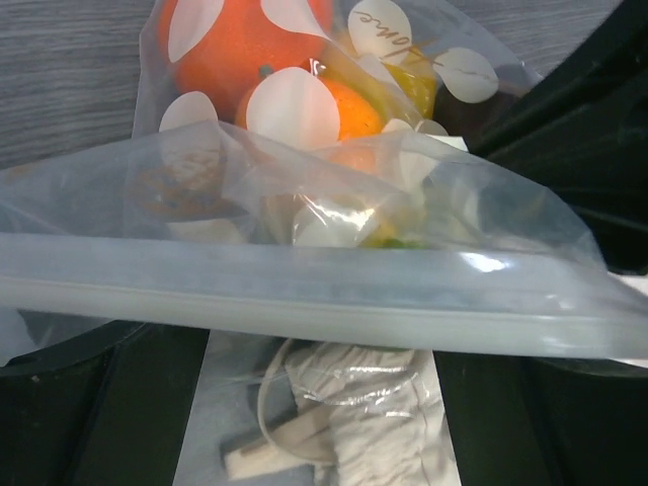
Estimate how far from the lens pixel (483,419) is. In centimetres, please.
9.7 centimetres
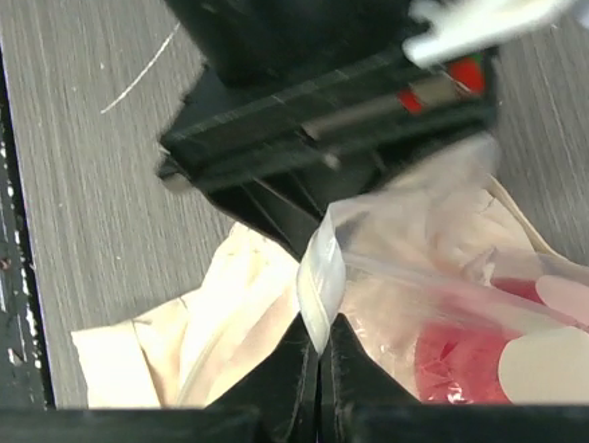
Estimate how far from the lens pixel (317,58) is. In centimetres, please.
13.6 centimetres
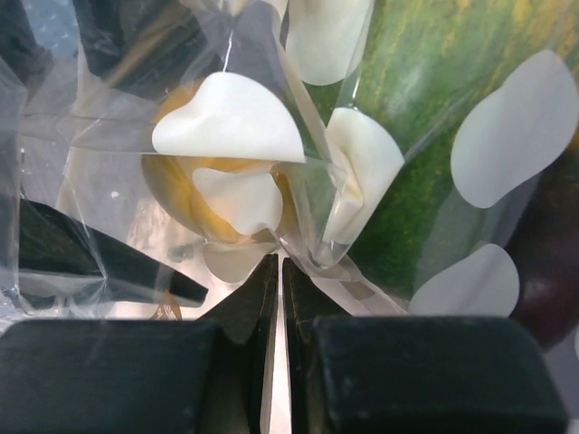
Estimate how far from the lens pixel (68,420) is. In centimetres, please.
2.9 centimetres
